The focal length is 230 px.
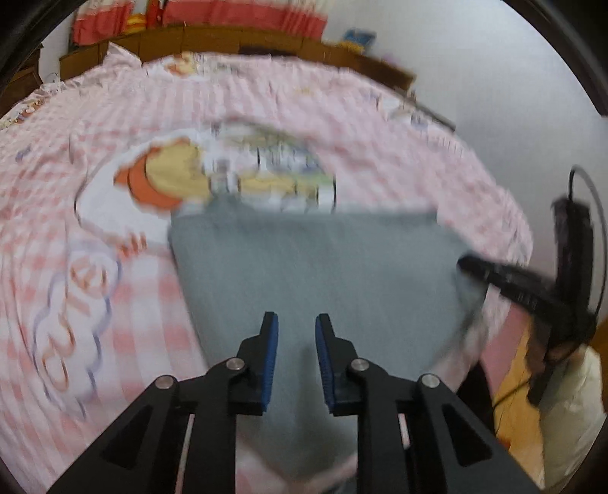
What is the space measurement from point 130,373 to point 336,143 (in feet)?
1.27

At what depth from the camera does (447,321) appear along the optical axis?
0.635 ft

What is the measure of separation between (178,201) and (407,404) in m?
0.23

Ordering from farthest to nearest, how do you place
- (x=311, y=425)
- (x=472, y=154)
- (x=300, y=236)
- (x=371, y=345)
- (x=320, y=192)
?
(x=472, y=154) > (x=320, y=192) > (x=300, y=236) > (x=371, y=345) > (x=311, y=425)

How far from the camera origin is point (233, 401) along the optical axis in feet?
0.21

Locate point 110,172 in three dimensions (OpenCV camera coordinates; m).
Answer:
(-0.241, -0.114, 0.218)

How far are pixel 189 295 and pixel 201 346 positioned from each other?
3.5 centimetres

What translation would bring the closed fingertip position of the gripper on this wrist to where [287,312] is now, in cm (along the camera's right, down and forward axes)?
(-0.5, 0.0, 2.0)

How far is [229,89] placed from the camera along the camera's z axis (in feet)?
1.34

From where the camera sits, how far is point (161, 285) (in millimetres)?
140

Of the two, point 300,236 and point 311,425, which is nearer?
point 311,425

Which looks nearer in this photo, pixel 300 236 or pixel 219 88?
pixel 300 236

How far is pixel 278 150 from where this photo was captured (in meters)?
0.30

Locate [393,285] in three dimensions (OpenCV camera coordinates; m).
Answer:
(0.087, 0.022, 0.191)

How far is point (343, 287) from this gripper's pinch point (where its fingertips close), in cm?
5.9

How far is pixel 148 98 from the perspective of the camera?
32.4 cm

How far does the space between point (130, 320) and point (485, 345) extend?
0.39 metres

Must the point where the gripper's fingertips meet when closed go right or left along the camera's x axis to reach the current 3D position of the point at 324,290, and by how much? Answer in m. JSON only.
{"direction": "right", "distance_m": 0.022}

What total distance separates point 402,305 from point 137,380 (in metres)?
0.21

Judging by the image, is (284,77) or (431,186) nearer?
(431,186)

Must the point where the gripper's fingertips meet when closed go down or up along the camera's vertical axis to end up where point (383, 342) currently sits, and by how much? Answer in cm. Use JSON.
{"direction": "down", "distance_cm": 2.9}

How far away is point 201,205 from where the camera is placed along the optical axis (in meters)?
0.20

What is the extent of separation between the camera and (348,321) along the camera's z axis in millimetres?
161

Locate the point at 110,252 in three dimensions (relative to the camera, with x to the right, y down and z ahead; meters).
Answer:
(-0.144, -0.006, 0.141)

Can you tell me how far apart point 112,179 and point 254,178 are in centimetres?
18.0

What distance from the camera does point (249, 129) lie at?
0.32 metres

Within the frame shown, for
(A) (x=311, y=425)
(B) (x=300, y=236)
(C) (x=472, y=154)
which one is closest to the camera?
(A) (x=311, y=425)
